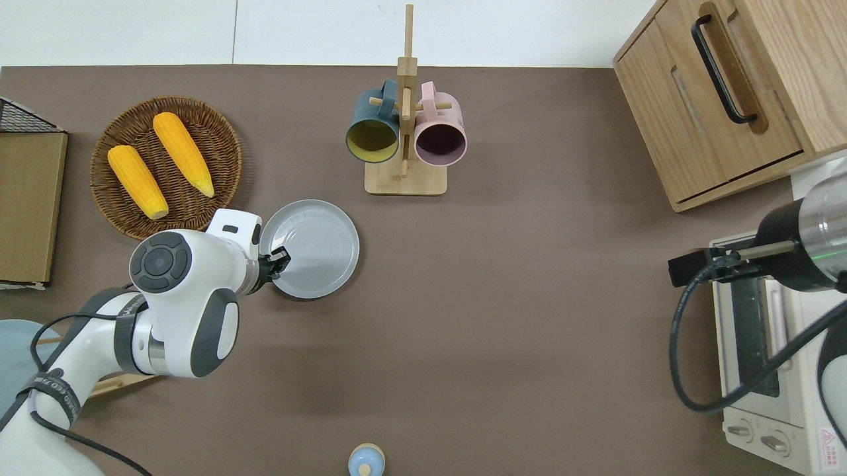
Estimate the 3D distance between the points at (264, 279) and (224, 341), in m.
0.17
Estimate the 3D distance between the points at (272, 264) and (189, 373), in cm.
24.4
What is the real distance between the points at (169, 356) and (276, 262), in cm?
30.1
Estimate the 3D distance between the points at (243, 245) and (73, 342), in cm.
21.8
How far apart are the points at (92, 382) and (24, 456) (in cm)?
14.3
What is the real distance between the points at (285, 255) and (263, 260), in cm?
5.6
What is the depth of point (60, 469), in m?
0.38
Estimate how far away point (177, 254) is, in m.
0.50
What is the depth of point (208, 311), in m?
0.54
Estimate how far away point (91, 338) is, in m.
0.52
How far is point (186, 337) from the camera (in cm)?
52.1
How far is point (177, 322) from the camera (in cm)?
51.5
